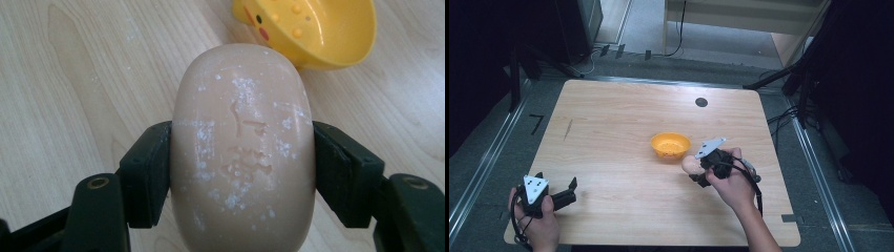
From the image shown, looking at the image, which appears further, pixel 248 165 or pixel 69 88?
pixel 69 88

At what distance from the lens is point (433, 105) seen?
19.5 centimetres

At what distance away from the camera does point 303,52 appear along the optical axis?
0.455 ft

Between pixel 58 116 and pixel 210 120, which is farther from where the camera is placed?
pixel 58 116

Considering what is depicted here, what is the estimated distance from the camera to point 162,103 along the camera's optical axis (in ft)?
0.579

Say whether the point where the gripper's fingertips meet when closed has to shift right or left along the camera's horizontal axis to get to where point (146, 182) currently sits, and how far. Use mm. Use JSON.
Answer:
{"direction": "left", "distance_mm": 31}

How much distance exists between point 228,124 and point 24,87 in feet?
0.590

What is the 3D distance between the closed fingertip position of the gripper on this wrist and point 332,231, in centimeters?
11.2

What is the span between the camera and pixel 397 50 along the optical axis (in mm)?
206

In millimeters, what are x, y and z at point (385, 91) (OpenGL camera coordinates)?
(141, 29, -195)

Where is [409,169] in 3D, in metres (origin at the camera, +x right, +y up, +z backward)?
(0.149, -0.035, -0.180)

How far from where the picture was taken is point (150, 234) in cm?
15.5

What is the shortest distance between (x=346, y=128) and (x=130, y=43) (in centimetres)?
18.9

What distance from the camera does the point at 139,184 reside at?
0.216 feet

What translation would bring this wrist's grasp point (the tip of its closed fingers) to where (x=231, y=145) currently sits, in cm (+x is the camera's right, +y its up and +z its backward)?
(-0.6, 0.0, 3.5)

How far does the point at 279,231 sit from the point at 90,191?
0.190ft

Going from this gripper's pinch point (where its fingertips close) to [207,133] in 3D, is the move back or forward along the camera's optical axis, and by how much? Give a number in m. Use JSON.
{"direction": "back", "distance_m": 0.033}

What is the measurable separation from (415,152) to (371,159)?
162 millimetres

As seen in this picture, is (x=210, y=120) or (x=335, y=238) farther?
(x=335, y=238)

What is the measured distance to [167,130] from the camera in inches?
3.47

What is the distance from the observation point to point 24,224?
0.494ft

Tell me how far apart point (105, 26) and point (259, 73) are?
16.4 centimetres

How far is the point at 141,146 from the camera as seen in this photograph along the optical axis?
7.5cm

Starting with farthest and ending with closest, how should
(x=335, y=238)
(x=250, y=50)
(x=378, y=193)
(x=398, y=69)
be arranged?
(x=398, y=69), (x=335, y=238), (x=250, y=50), (x=378, y=193)

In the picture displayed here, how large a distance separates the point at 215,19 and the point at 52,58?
0.443 feet

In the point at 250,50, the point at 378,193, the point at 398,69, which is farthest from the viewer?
the point at 398,69

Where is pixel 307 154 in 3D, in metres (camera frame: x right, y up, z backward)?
(0.030, -0.010, -0.082)
